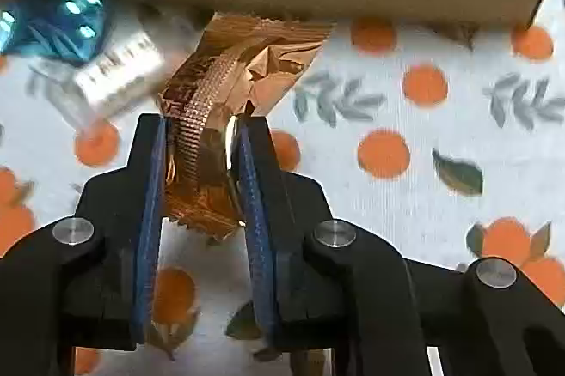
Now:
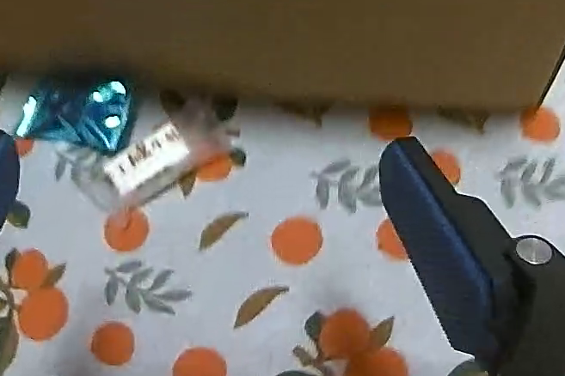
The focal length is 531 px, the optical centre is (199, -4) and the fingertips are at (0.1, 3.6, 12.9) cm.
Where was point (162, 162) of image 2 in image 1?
[134, 72]
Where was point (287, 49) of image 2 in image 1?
out of view
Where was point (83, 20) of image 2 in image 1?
out of view
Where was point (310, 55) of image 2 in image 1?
out of view
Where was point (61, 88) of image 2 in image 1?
[35, 2]
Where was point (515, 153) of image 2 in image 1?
[506, 71]
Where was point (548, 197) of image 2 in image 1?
[541, 119]
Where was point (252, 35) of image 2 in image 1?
out of view
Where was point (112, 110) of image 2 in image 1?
[85, 20]
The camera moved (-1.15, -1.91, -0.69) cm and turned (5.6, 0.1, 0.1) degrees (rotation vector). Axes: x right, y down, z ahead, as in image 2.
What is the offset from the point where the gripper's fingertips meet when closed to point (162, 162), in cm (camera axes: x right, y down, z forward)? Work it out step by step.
Match in image 1: (134, 72)
Lens distortion: too large to triangulate
Depth by eye ≈ 22.0 cm
Right of the camera ≈ -1.6 cm
Down from the camera ≈ 7.2 cm
Offset = (right, down, depth) − fingertips = (-1.6, 7.2, 22.0) − (0.1, 3.6, 12.9) = (-1.7, 3.6, 9.1) cm
If I closed now, would that point be between the fingertips? no
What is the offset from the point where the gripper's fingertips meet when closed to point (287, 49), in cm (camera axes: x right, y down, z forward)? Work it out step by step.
Match in image 1: out of view, so can't triangulate
Depth by eye ≈ 20.8 cm
Right of the camera = (x − centre x) × depth ÷ focal length = (287 − 199) × 20.8 ÷ 531 = 3.4 cm
Down from the camera = (y − centre y) × depth ÷ focal length = (49 − (-4)) × 20.8 ÷ 531 = 2.1 cm
Offset = (right, down, depth) − fingertips = (3.4, 2.1, 20.8) − (0.1, 3.6, 12.9) = (3.3, -1.5, 7.9) cm
If I closed now, would that point be between the fingertips? no
